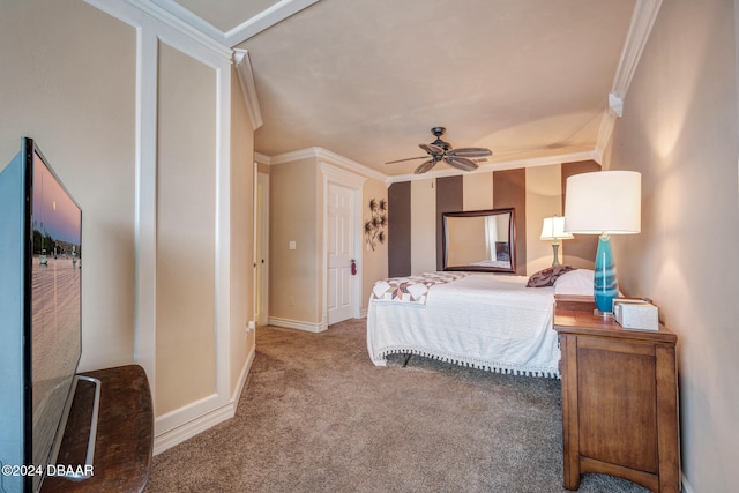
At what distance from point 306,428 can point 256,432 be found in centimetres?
29

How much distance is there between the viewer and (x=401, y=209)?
5.78 meters

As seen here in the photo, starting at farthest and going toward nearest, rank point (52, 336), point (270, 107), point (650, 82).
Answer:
point (270, 107)
point (650, 82)
point (52, 336)

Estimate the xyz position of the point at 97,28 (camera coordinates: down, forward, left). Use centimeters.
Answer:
(-101, 149, 126)

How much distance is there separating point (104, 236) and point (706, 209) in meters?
2.51

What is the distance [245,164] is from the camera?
267 centimetres

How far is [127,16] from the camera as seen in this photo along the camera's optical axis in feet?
5.25

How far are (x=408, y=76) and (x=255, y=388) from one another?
2.67 metres

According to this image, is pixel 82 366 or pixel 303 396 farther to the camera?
pixel 303 396

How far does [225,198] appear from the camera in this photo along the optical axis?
2070 mm

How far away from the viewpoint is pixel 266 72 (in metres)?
2.41

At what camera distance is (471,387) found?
253 centimetres

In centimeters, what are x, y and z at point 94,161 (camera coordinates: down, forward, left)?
(-39, 148, 127)

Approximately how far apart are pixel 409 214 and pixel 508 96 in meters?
3.06

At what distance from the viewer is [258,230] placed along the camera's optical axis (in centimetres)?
457

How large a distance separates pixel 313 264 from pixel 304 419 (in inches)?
93.3

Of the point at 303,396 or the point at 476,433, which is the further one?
the point at 303,396

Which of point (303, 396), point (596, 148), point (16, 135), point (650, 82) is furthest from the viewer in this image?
point (596, 148)

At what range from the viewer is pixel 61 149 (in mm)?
1378

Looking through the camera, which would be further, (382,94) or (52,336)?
(382,94)

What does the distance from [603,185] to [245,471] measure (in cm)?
221

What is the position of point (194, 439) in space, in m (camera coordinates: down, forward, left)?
(1.10, 1.83, 1.00)

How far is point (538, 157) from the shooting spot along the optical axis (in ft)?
15.0
